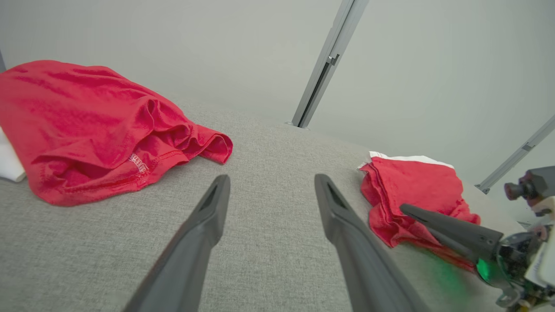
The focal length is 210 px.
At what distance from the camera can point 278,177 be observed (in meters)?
0.27

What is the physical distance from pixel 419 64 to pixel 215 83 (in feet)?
2.19

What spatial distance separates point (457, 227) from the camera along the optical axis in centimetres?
19.0

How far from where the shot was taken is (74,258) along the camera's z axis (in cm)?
13.7

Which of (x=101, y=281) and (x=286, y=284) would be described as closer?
(x=101, y=281)

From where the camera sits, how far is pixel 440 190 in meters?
0.28

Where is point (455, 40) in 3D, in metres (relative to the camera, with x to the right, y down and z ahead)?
(0.559, -0.393, 0.647)

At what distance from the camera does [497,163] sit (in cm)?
97.7

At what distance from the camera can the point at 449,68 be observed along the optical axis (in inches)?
27.59

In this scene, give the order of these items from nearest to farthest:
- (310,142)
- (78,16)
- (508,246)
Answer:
(508,246), (310,142), (78,16)

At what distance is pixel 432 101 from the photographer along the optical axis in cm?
76.9

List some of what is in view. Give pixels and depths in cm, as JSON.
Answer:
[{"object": "folded garment", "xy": [412, 186], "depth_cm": 27.7}]

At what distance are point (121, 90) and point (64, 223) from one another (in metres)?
0.19

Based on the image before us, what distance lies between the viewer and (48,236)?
0.461 feet

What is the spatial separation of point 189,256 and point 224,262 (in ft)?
0.38

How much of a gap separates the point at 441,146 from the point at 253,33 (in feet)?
2.85

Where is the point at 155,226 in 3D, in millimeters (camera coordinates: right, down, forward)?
(-99, 50, 171)

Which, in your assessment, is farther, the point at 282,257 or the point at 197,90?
the point at 197,90
